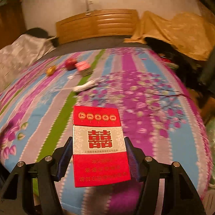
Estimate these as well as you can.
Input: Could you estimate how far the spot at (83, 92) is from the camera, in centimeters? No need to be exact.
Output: 34
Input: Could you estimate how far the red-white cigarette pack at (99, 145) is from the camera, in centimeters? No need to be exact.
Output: 9
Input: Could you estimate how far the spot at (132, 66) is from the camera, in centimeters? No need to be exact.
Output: 47
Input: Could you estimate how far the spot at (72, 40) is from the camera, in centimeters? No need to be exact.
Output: 152
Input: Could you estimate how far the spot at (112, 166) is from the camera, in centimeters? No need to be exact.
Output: 9
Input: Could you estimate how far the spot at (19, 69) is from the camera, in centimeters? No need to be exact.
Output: 100
